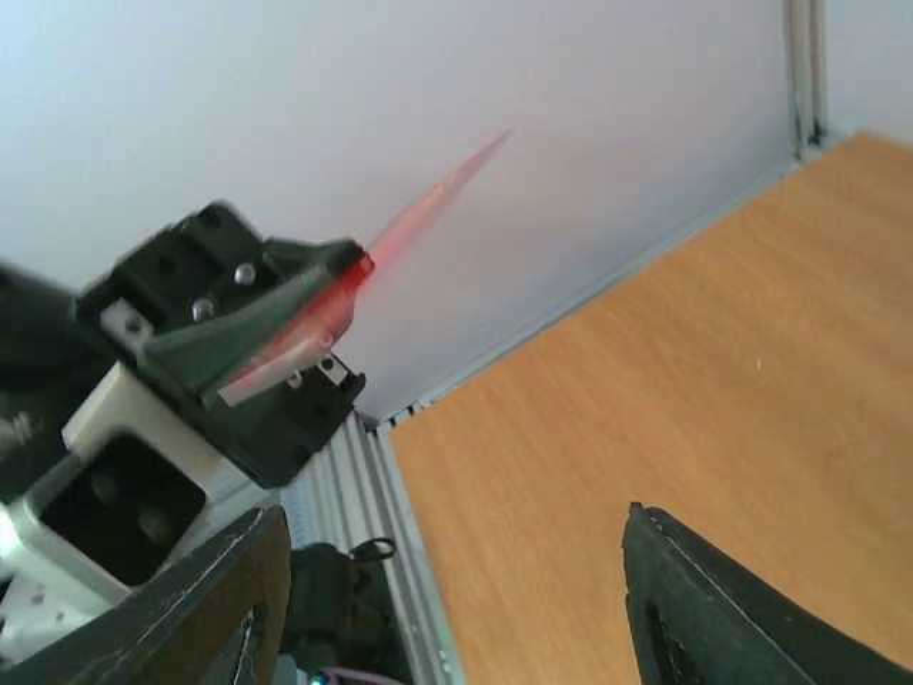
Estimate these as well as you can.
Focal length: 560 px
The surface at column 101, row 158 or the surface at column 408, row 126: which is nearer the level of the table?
surface at column 408, row 126
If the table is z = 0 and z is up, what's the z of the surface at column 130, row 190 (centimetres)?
39.5
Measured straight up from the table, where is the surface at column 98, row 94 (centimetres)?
47.1
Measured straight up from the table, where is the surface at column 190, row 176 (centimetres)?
37.4
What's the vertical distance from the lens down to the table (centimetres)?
51.3
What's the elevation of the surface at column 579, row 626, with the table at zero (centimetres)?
0.0
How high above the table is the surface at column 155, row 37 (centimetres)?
47.9
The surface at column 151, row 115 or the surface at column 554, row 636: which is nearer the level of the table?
surface at column 554, row 636
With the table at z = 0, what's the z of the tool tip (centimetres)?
43.1
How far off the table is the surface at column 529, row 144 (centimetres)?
19.5
